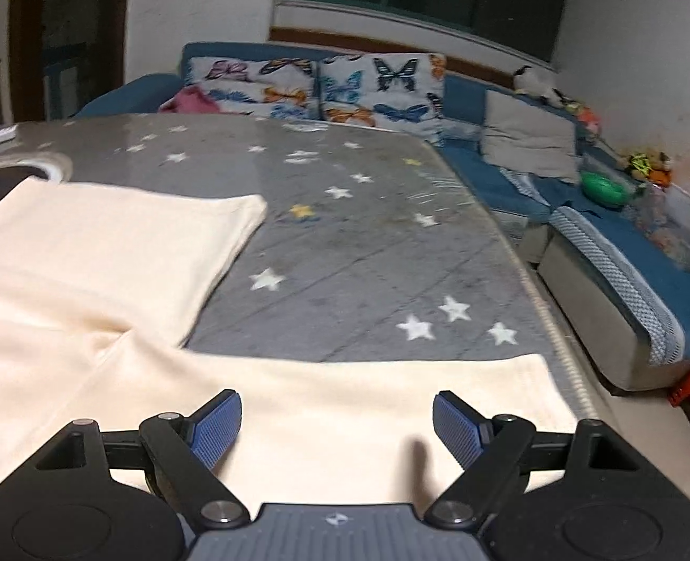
Point (x=632, y=299) has a depth from the camera of 104 cm.
The camera sees point (x=519, y=162) at a depth of 182 cm.
The z-distance from the camera to point (x=372, y=193) is 39 cm.
